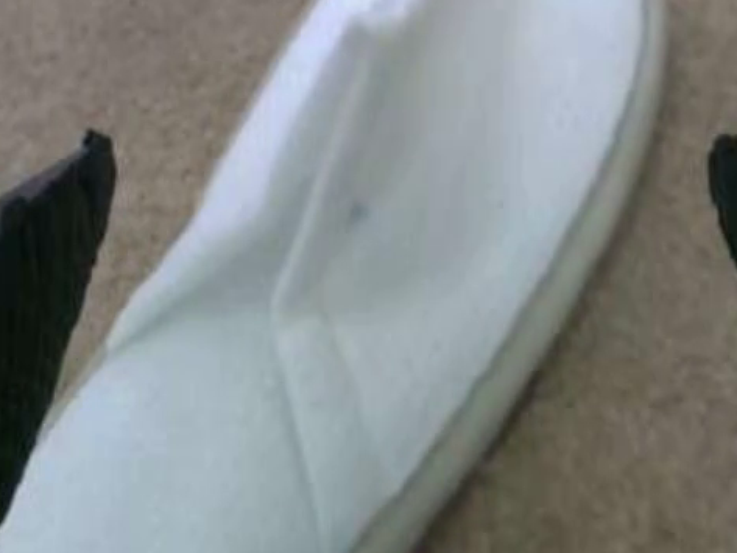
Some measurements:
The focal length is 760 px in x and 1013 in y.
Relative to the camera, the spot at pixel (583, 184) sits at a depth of 167 millimeters.
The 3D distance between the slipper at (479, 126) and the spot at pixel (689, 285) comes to 53 millimeters.
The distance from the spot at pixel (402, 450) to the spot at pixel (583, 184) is 59 millimeters.
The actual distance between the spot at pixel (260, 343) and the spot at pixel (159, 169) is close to 100 millimeters.
